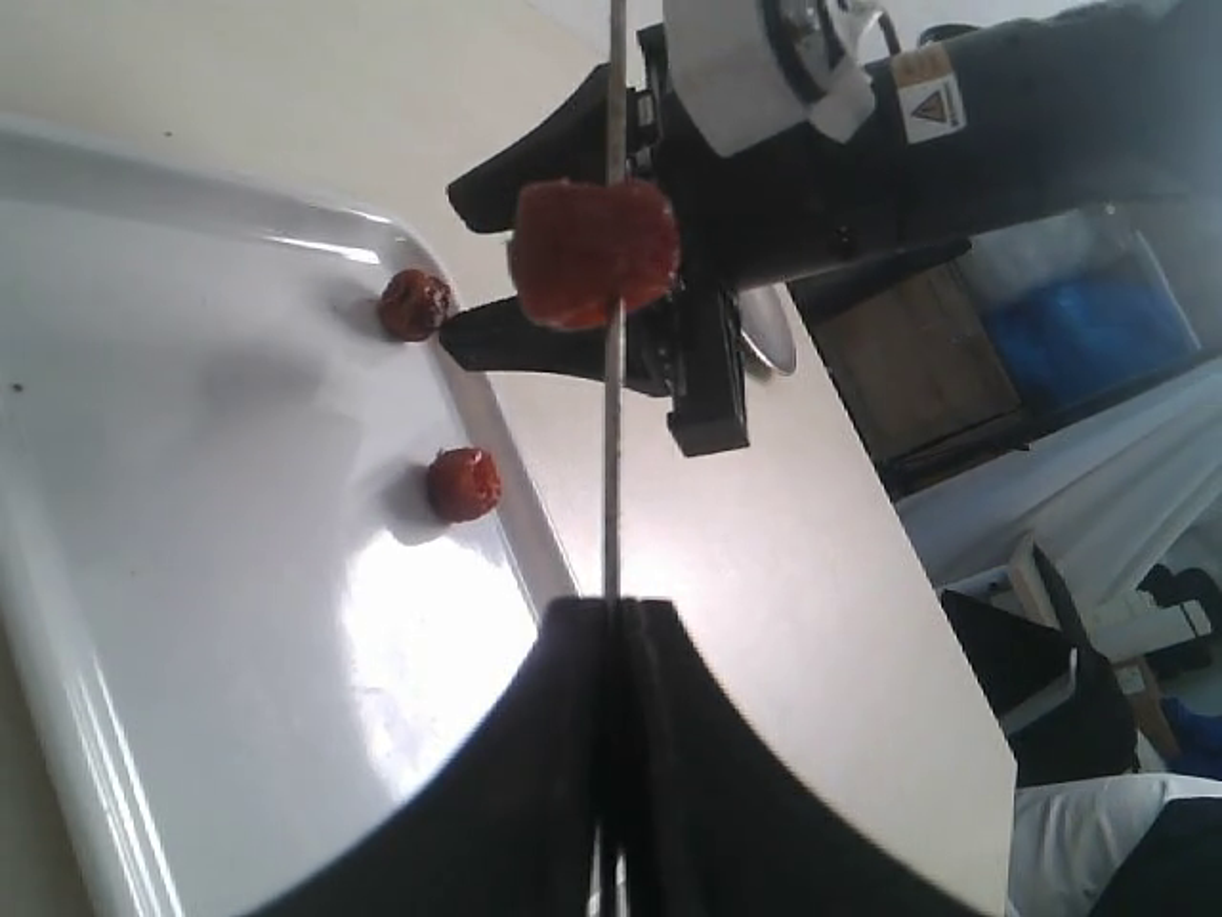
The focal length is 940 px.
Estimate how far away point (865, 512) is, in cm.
82.2
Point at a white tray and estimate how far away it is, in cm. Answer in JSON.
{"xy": [256, 644], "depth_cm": 22.8}
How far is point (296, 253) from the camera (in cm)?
30.7
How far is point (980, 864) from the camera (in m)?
0.649
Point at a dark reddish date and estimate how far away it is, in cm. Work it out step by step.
Position in the image: (592, 247)
Edge pixels: (510, 255), (678, 255)
Apparent size = 678 - 510 = 168 px
True size ~ 2.1 cm
Depth = focal length * true size / apparent size = 940 * 2.1 / 168 = 11.8 cm
